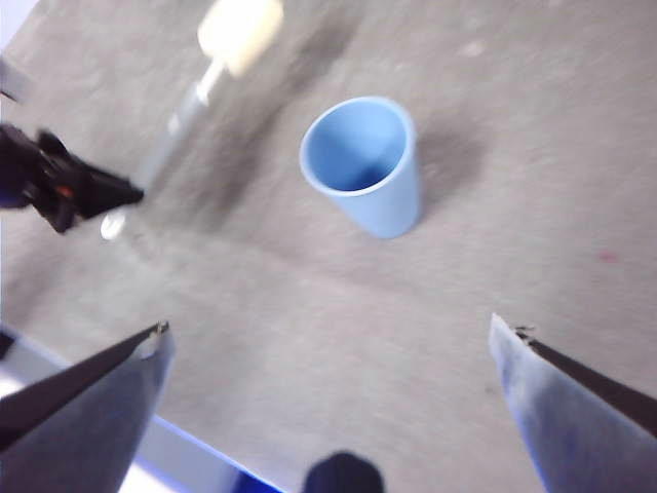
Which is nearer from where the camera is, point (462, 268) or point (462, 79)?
point (462, 268)

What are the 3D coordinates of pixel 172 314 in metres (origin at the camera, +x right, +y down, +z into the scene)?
(-0.163, 0.069, 0.462)

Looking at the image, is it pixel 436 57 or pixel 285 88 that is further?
pixel 285 88

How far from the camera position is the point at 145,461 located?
1.400 ft

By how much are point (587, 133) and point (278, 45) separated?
35.8 centimetres

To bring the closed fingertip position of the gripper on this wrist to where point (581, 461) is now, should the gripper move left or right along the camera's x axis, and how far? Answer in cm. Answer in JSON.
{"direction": "right", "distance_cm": 5.0}

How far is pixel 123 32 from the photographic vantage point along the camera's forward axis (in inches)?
26.41

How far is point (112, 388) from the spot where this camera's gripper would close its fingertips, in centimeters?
5.9

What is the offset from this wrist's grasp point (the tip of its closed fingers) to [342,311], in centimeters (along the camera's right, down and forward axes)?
(0.5, 3.3, 27.0)

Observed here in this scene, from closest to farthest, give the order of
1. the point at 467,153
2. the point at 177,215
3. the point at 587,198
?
the point at 587,198
the point at 467,153
the point at 177,215

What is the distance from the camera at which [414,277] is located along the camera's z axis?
0.394 metres

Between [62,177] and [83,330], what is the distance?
0.195m

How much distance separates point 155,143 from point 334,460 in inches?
16.24

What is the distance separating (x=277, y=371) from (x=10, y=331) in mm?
341

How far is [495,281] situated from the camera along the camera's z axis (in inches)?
14.62

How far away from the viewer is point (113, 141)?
588mm

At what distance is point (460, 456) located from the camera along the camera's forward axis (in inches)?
13.12

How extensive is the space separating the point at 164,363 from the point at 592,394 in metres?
0.101

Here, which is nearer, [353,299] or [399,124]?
[399,124]

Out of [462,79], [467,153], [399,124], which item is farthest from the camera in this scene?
[462,79]

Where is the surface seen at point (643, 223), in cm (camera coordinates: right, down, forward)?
(23.2, -1.6, 35.2)

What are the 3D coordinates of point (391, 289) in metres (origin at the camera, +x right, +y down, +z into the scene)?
(0.047, 0.038, 0.397)

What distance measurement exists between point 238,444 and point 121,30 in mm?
603

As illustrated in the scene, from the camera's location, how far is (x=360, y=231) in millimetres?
428

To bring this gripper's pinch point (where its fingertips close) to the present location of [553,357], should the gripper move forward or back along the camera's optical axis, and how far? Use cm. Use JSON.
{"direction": "back", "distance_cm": 2.4}

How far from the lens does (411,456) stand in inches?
13.54

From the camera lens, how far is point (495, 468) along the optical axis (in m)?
0.323
